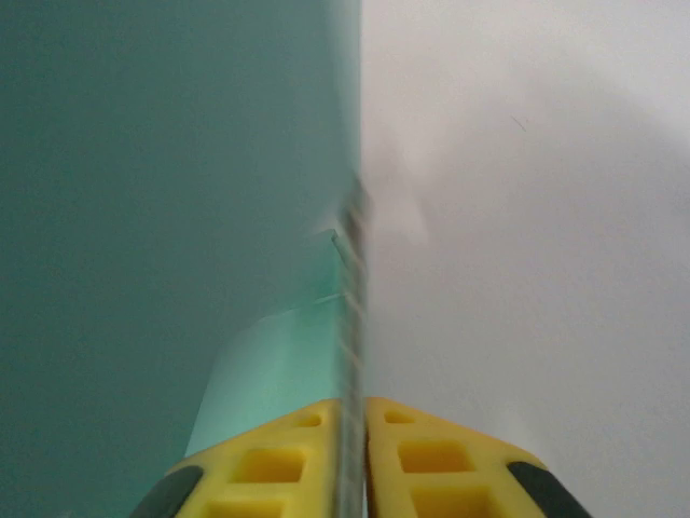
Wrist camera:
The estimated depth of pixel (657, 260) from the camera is 217 millimeters.
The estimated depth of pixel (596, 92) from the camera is 292 millimeters.
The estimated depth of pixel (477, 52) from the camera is 349 millimeters.
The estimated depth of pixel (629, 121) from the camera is 272 millimeters.
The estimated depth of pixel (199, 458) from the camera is 67 millimeters.
